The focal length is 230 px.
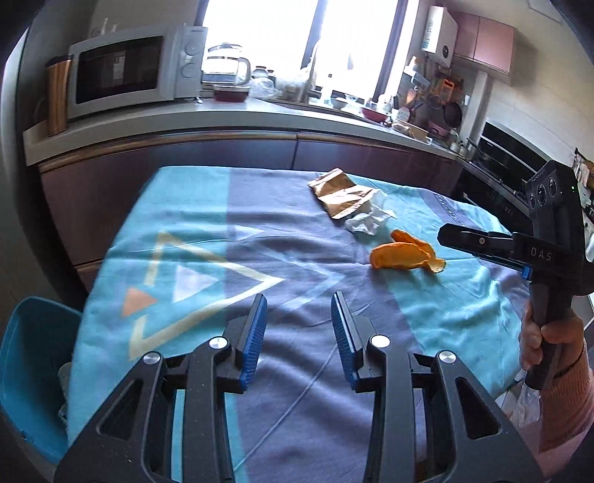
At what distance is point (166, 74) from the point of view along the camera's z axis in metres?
0.416

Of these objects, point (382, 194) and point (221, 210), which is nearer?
point (221, 210)

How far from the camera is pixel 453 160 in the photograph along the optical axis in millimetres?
1312

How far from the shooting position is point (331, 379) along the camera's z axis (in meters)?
0.144

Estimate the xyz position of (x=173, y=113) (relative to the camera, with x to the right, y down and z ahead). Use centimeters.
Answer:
(-27.5, -27.9, 38.9)

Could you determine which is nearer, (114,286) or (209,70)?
(114,286)

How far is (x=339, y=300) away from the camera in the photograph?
0.361 feet

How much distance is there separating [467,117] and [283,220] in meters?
2.228

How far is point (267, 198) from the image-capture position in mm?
326

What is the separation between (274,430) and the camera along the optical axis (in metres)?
0.108

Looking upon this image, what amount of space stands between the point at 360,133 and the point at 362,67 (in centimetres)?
106.1

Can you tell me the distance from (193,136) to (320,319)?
48.4 centimetres

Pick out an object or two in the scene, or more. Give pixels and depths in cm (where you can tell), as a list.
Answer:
- crumpled white tissue [369, 219]: 31.5 cm
- blue patterned tablecloth [230, 238]: 23.9 cm
- brown wrapper [340, 193]: 35.1 cm
- kettle [227, 71]: 71.0 cm
- microwave [126, 74]
- teal bin [26, 368]

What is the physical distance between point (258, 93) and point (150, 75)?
534 mm

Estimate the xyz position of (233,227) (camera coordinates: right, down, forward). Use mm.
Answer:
(-74, -15, 254)

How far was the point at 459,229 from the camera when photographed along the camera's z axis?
152mm

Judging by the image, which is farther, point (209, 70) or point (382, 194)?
point (209, 70)

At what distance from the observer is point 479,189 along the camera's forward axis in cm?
121.6
